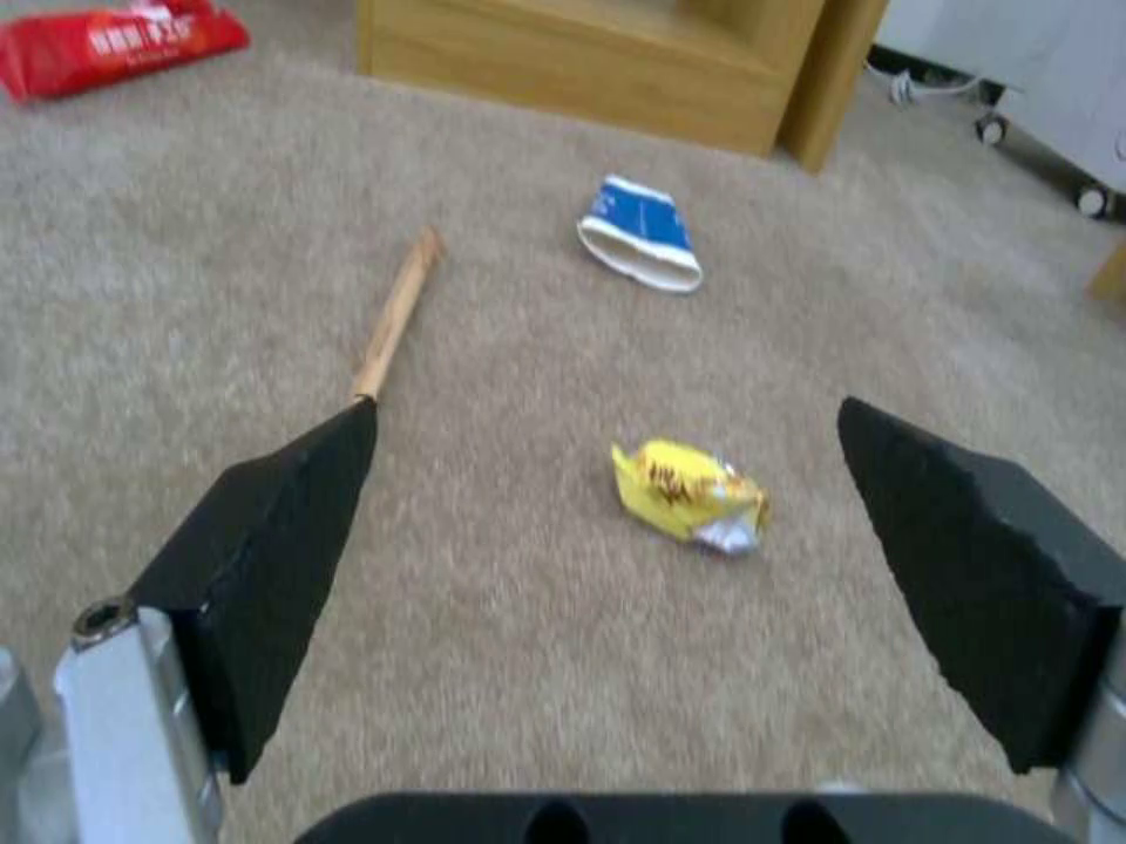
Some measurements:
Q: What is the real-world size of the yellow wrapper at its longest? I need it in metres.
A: 0.100 m
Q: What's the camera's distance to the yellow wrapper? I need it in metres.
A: 0.351 m
